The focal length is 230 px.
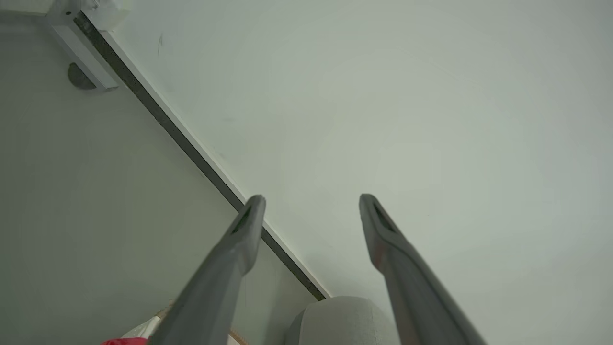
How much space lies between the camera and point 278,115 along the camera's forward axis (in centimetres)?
67.5

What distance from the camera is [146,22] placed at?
585mm

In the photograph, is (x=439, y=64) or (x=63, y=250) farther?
(x=439, y=64)

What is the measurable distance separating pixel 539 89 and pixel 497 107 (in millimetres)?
105

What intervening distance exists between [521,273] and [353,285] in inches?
25.85

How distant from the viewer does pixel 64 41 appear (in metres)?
0.477

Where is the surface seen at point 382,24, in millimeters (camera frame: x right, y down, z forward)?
(181, -381, 548)

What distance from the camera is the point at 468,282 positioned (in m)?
0.920

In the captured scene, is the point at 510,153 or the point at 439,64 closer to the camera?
the point at 439,64

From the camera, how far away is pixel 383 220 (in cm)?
8.7

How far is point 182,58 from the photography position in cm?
62.2

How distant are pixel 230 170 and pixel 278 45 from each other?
1.332ft

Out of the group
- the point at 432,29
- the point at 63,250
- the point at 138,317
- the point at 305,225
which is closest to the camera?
the point at 63,250

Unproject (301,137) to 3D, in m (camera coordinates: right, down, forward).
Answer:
(-0.017, -0.136, 0.701)

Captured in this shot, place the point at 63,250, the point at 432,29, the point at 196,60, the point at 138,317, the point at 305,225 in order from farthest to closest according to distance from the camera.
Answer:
the point at 305,225 → the point at 196,60 → the point at 432,29 → the point at 138,317 → the point at 63,250

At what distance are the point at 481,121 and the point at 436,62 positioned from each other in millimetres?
214

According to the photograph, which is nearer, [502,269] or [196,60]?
[196,60]

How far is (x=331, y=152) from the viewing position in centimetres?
71.5

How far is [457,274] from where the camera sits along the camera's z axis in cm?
90.7

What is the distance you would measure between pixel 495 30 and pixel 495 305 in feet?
3.494

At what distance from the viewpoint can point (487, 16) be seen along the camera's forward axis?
0.515 m

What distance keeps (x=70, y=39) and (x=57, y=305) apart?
1.829 ft

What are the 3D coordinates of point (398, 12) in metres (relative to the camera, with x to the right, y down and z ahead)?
(0.214, -0.401, 0.533)
